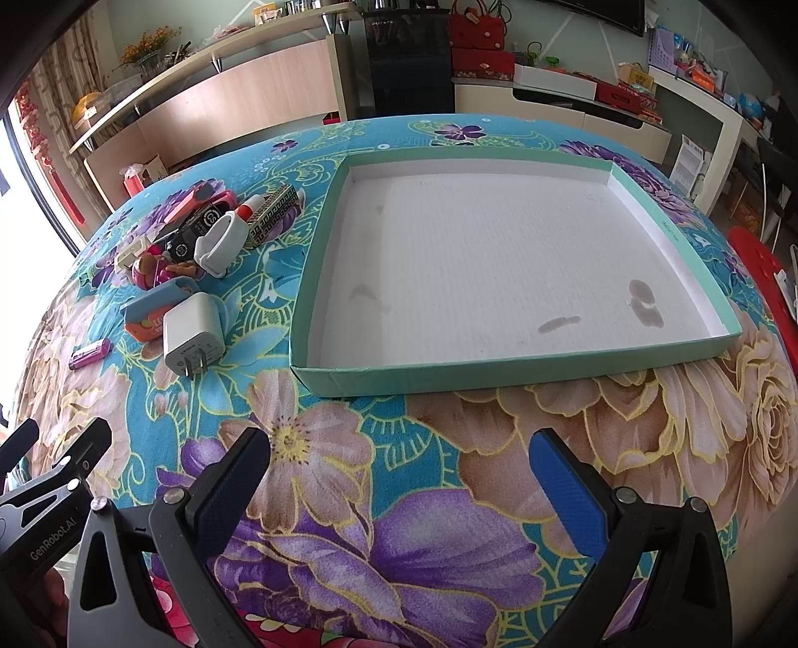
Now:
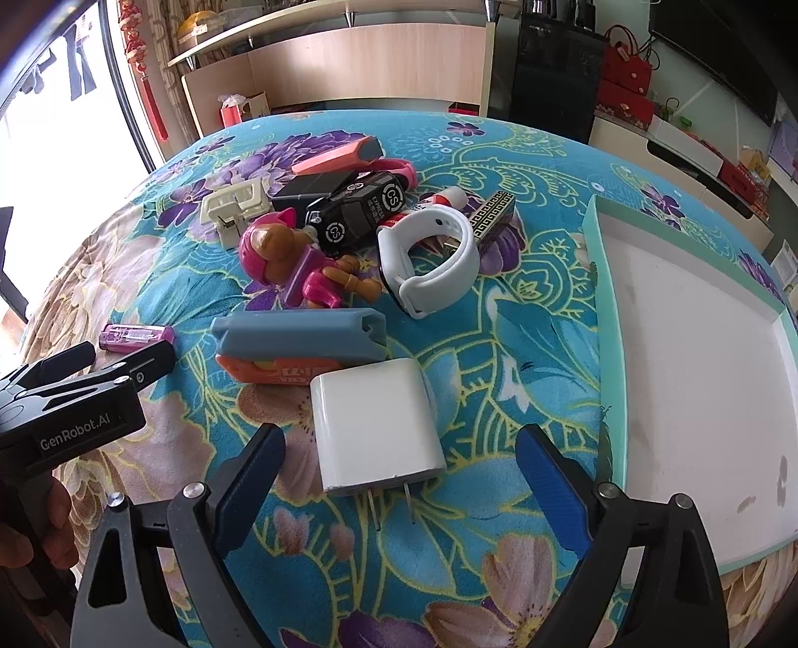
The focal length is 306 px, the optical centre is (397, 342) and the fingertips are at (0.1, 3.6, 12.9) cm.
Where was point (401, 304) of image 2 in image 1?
[209, 273]
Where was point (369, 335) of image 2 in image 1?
[179, 286]
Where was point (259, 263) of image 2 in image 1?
[141, 278]
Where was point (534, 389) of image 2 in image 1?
[282, 288]
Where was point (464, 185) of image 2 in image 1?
[270, 190]
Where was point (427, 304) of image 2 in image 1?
[218, 267]
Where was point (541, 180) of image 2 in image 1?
[331, 162]
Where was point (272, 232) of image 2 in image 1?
[142, 258]
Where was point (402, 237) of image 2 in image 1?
[210, 238]
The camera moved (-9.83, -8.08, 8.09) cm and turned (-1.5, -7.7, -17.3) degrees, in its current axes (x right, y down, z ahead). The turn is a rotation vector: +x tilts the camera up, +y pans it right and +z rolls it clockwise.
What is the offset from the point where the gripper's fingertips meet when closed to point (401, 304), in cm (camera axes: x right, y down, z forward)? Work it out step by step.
In image 1: (209, 273)
Lens distortion: too large to triangulate
Estimated depth: about 13.5 cm
Right of the camera = (x - centre x) * depth / focal length = (401 - 397) * 13.5 / 306 = 0.2 cm
Down from the camera = (y - centre y) * depth / focal length = (304 - 342) * 13.5 / 306 = -1.7 cm
From the fingertips = (right, down, depth) - fingertips = (0.2, -1.7, 13.5) - (0.1, 3.6, 12.9) = (0.1, -5.3, 0.6) cm
Would the fingertips close on that exact spot? no
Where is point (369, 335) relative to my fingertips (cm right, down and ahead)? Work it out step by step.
In image 1: (179, 286)
Lens distortion: too large to triangulate
Estimated depth: about 11.0 cm
Right of the camera = (x - centre x) * depth / focal length = (369 - 397) * 11.0 / 306 = -1.0 cm
Down from the camera = (y - centre y) * depth / focal length = (335 - 342) * 11.0 / 306 = -0.3 cm
From the fingertips = (right, down, depth) - fingertips = (-1.0, -0.3, 11.0) - (0.1, 3.6, 12.9) = (-1.1, -3.9, -1.9) cm
Would the fingertips close on that exact spot? no
